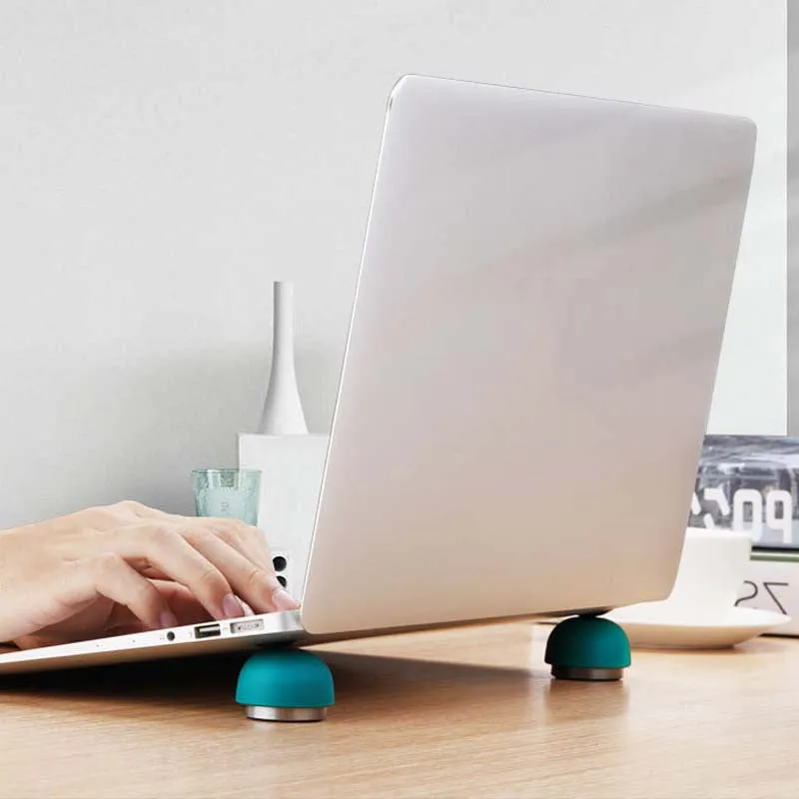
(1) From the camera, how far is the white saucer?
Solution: Approximately 1.56 m.
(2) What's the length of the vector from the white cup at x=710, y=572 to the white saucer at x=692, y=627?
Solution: Approximately 0.06 m.
